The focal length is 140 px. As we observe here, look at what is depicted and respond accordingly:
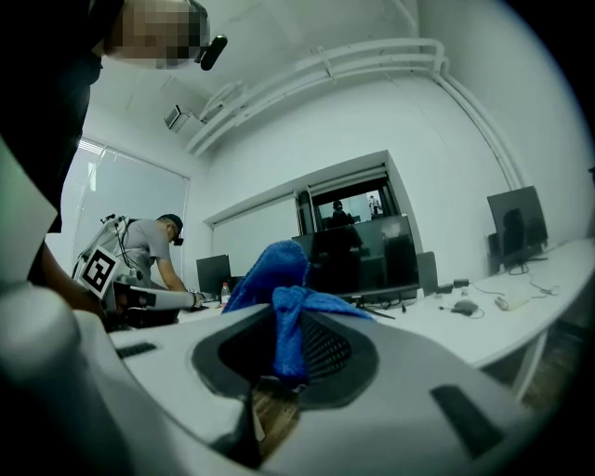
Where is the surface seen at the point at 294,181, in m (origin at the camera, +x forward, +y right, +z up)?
(1.176, 0.025, 0.478)

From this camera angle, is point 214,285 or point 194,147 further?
point 194,147

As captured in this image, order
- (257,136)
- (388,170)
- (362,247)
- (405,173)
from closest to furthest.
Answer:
(362,247) → (405,173) → (388,170) → (257,136)

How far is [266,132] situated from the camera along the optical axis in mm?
1438

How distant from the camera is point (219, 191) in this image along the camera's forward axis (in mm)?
1624

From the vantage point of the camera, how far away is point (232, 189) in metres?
1.508

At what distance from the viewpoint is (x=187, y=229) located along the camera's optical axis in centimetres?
151.1

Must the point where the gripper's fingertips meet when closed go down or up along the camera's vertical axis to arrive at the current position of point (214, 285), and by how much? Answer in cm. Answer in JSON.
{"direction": "down", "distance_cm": 41.9}

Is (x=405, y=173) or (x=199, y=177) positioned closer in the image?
(x=405, y=173)

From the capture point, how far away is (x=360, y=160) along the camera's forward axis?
37.44 inches

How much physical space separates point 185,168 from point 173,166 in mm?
178

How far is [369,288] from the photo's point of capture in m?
0.595

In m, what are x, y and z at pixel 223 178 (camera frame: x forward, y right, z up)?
(1.646, -0.880, 0.761)

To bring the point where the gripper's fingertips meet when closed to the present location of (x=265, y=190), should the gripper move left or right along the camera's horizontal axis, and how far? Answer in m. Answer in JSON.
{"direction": "left", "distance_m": 0.236}

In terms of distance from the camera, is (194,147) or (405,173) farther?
(194,147)

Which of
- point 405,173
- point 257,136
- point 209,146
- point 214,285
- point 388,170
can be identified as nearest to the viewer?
point 405,173

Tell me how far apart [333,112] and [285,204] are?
1052 mm

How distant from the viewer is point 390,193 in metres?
1.021

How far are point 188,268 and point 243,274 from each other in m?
0.700

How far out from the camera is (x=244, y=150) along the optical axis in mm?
1550

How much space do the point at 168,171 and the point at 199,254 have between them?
113.9 cm

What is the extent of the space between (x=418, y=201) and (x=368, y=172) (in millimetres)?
486

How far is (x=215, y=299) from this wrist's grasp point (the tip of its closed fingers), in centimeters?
159.3

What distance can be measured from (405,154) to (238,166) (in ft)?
5.507

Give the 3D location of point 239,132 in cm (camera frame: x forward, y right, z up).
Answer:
(172.6, -76.7, 154.1)

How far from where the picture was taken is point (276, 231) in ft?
4.372

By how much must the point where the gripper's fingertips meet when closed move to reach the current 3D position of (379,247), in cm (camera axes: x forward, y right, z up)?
(48.9, 42.4, 0.0)
